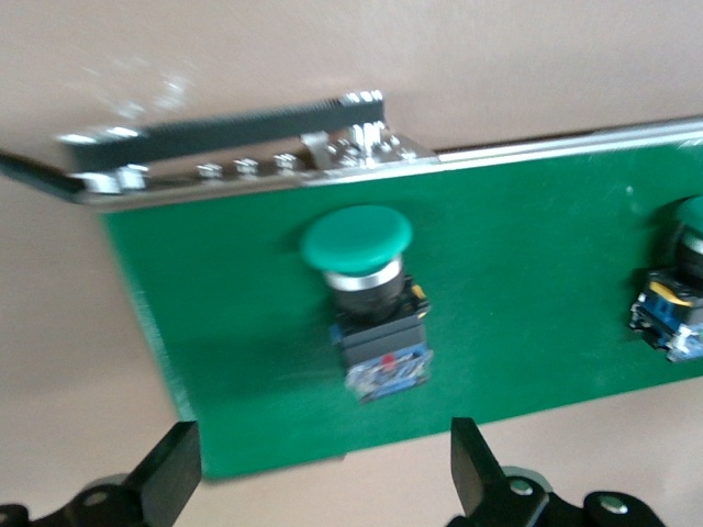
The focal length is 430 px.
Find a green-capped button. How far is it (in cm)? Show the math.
Location: (353, 240)
Edge pixels: (302, 240), (410, 240)
Size in pixels = 410 - 302 = 108 px
Real size ≈ 4.2 cm
Distance = focal length · real size / size in pixels = 430 · 4.2 / 108 = 16.7 cm
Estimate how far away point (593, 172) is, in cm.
18.0
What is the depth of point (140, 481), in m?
0.11
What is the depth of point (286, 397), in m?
0.20
